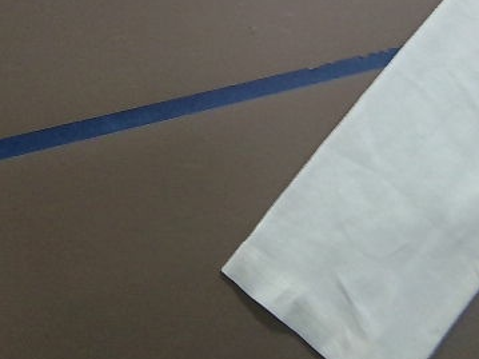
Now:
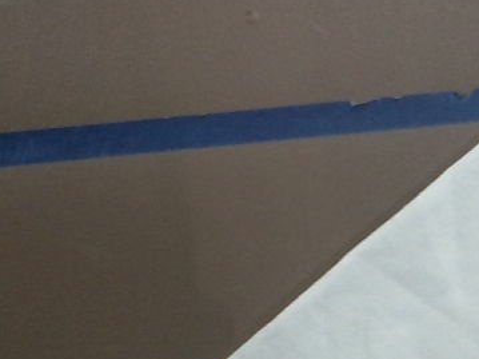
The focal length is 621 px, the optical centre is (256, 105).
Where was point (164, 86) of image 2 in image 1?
[212, 72]
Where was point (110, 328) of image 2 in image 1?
[204, 205]
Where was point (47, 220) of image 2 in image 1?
[161, 153]
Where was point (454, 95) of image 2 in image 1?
[359, 58]
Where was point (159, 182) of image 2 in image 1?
[218, 123]
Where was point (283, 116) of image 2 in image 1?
[276, 80]
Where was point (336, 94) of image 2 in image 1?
[301, 64]
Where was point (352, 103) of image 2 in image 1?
[310, 68]
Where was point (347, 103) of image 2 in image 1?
[307, 69]
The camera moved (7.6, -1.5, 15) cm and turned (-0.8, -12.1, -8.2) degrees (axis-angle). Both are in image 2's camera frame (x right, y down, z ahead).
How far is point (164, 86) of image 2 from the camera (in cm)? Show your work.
Match in image 1: (212, 72)
Lens distortion: small
With the camera's turn undone = (212, 72) rotated by (0.8, 12.1, 8.2) degrees = (349, 66)
Shift in x = 349 - 164 = 185 px
Pixels from centre = 349 - 256 = 93 px
Depth = (focal length · move right - pixels from centre · move ahead) / shift = (621 · 7.6 - 93 · 15) / 185 = (4719.6 - 1395) / 185 = 3324.6 / 185 = 18.0 cm
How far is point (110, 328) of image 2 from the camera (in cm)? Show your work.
Match in image 1: (204, 205)
Lens distortion: small
With the camera's turn undone = (204, 205) rotated by (0.8, 12.1, 8.2) degrees = (322, 197)
Shift in x = 322 - 110 = 212 px
Pixels from centre = 322 - 256 = 66 px
Depth = (focal length · move right - pixels from centre · move ahead) / shift = (621 · 7.6 - 66 · 15) / 212 = (4719.6 - 990) / 212 = 3729.6 / 212 = 17.6 cm
